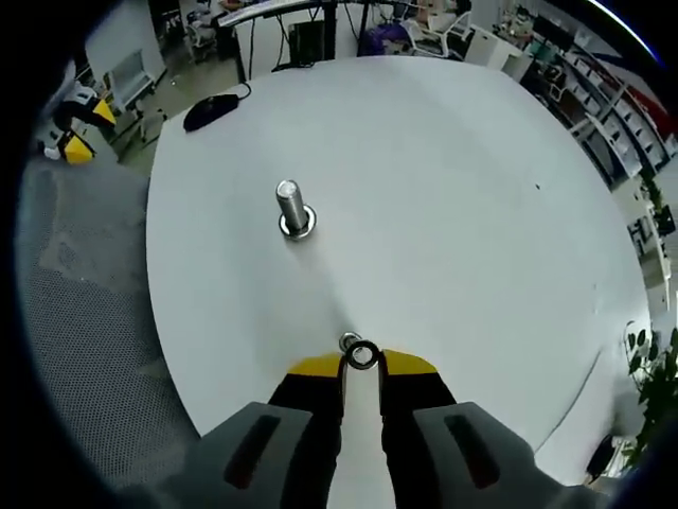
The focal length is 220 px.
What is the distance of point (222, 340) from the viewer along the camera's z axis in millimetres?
176

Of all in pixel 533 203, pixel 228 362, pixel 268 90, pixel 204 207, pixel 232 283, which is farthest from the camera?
pixel 268 90

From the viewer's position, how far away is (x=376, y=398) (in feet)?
0.556

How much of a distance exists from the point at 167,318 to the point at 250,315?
0.359ft

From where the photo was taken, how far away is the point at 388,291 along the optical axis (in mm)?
205

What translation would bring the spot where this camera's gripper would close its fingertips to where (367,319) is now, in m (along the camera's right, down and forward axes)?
(0.000, 0.003, 0.067)

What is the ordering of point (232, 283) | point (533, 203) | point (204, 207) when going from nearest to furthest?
point (232, 283) → point (204, 207) → point (533, 203)

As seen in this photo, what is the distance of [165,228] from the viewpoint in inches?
8.28

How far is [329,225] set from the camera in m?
0.224

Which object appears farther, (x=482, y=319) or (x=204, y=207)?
(x=204, y=207)

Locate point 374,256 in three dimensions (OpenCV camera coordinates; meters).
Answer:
(0.020, 0.002, 0.216)

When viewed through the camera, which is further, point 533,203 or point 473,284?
point 533,203

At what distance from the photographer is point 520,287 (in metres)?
0.216

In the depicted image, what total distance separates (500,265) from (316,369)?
237mm

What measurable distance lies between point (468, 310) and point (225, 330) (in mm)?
242

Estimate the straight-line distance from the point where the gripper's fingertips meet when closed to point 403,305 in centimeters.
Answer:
8.1

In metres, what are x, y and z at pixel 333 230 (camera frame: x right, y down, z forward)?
(-0.021, -0.023, 0.222)

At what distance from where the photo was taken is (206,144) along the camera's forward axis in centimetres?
26.2

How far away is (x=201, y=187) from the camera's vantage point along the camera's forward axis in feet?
0.765

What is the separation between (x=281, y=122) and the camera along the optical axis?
280 mm

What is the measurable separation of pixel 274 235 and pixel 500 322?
0.849 feet

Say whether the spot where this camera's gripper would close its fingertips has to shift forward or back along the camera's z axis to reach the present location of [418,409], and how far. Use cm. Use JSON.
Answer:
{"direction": "back", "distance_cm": 7.2}

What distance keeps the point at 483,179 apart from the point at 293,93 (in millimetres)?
343

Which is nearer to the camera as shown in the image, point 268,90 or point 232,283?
point 232,283

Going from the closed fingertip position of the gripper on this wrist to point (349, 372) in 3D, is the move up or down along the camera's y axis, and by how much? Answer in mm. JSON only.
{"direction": "down", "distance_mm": 48}

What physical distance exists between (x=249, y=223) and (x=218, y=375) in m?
0.161

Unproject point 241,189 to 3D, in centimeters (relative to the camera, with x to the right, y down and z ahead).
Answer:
(-13.4, -7.7, 23.4)
